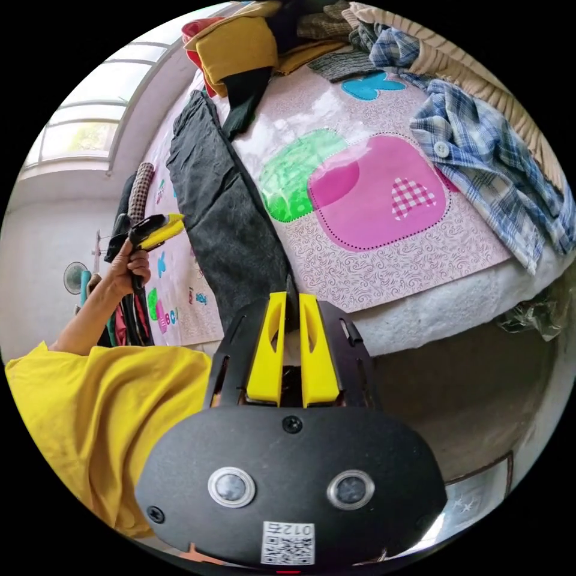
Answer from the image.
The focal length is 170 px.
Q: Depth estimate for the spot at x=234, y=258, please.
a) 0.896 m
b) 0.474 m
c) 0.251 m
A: c
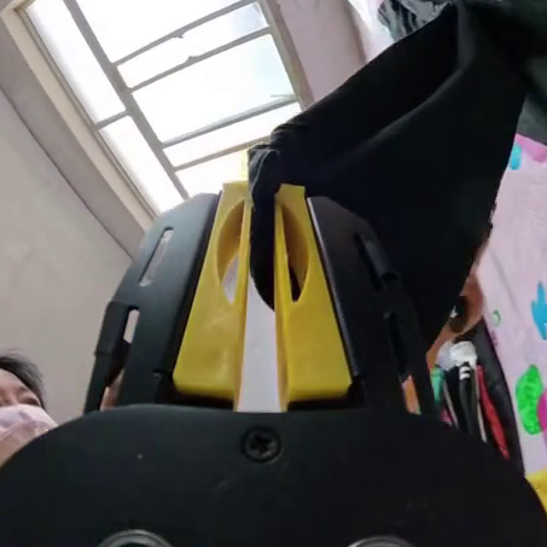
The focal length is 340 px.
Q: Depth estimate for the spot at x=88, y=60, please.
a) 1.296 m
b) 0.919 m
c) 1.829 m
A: c
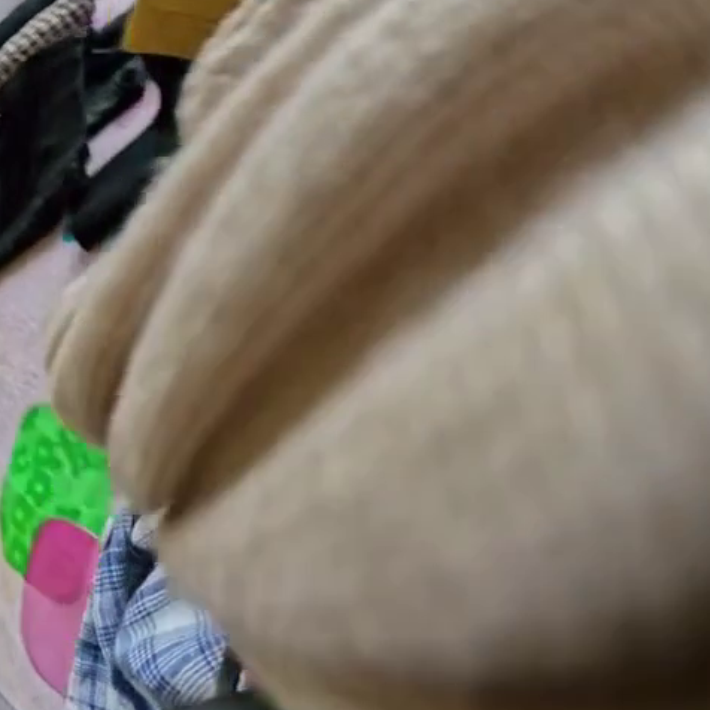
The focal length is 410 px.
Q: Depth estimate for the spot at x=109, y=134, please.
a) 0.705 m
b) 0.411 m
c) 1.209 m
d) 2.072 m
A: b
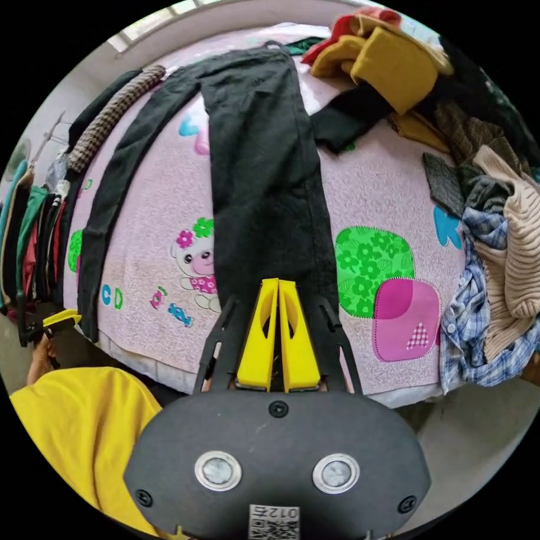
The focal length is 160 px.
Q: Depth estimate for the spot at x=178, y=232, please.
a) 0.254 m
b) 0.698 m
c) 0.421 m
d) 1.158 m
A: a
